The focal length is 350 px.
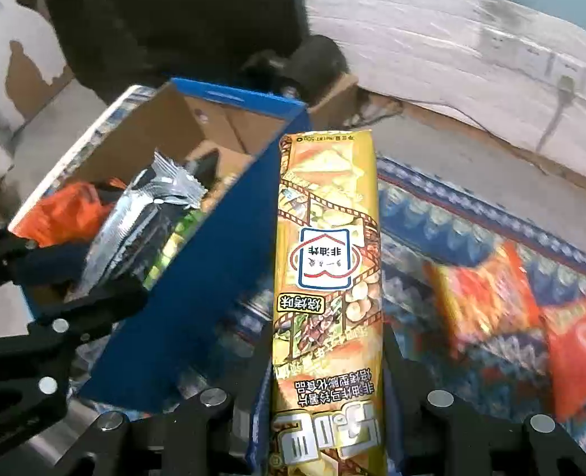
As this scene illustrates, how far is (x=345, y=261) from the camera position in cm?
10.9

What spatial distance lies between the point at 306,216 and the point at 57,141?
1930mm

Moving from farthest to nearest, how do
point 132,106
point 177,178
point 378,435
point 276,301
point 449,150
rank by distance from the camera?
1. point 449,150
2. point 132,106
3. point 177,178
4. point 276,301
5. point 378,435

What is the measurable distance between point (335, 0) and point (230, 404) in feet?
3.153

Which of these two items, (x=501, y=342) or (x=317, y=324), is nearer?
(x=317, y=324)

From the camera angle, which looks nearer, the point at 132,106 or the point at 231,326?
the point at 231,326

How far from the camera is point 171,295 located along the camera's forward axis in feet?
0.803

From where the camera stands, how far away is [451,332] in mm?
249

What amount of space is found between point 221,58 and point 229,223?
65.6 centimetres

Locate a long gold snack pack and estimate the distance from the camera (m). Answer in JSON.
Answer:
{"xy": [327, 311], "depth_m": 0.101}

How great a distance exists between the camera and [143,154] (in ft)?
1.351

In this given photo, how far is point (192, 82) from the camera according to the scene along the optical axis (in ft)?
1.220

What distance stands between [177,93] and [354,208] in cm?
38.2

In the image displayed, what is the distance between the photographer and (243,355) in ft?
0.934

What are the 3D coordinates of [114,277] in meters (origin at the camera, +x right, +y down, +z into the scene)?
(-0.078, 0.016, 0.137)

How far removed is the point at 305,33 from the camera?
0.889 meters

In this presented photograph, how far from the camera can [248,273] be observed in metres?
0.318

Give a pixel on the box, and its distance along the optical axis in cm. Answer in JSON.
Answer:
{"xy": [207, 277], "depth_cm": 27.3}

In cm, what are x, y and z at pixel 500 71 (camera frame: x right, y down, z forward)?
(46.5, -39.1, 62.4)
